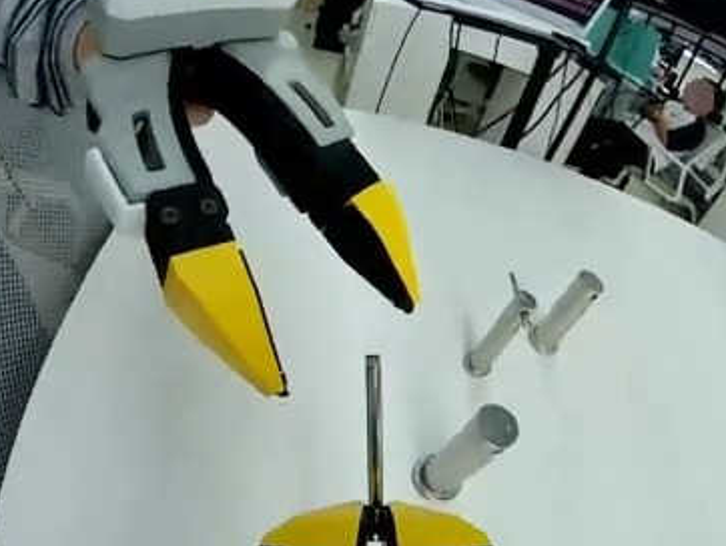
**Question:** Which of these two is further from the camera: the spot at pixel (710, 231), the spot at pixel (339, 280)?
**Answer:** the spot at pixel (710, 231)

**Question:** Which one's further back, the spot at pixel (710, 286) or the spot at pixel (502, 410)?
**Answer:** the spot at pixel (710, 286)

**Question:** Quick sanity check: the spot at pixel (568, 538) more than 30 cm out from the camera?
**Answer:** no

**Question:** So how far is the spot at pixel (710, 286) from the spot at pixel (502, 410)?
**Answer:** 53.8 cm

**Question:** Please tell me whether the spot at pixel (15, 344) or the spot at pixel (97, 446) is farther from the camera.
**Answer:** the spot at pixel (15, 344)

